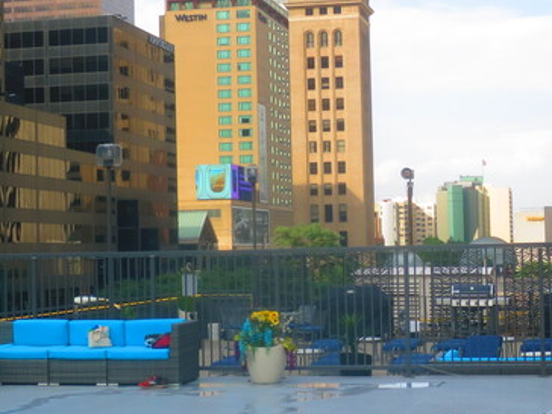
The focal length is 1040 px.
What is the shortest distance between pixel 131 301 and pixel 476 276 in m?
6.76

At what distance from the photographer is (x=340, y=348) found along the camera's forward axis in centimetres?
1932

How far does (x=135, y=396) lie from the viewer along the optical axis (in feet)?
55.9

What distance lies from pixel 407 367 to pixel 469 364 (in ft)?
3.77

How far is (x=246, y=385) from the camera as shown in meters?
18.1

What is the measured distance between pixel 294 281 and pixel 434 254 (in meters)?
2.62

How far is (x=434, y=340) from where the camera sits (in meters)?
19.4

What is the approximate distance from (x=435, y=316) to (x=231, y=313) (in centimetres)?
408

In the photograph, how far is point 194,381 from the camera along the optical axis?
61.8 ft

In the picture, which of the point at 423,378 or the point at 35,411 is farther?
the point at 423,378

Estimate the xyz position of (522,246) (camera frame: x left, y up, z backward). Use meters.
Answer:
(-4.15, -0.66, -17.41)

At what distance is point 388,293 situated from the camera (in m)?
18.7

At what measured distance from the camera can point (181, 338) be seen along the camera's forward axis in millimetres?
18326

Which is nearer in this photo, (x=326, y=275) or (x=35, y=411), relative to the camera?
(x=35, y=411)

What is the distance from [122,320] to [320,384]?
3844 millimetres

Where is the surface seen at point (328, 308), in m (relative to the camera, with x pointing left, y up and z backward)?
(-0.97, -1.88, -19.18)

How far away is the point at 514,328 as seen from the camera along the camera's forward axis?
19363 millimetres

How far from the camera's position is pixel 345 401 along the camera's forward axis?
15.9m

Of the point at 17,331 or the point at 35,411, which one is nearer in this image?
the point at 35,411

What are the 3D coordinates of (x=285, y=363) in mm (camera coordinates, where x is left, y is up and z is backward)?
(-184, -2884, -19103)

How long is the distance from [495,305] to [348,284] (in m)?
2.71
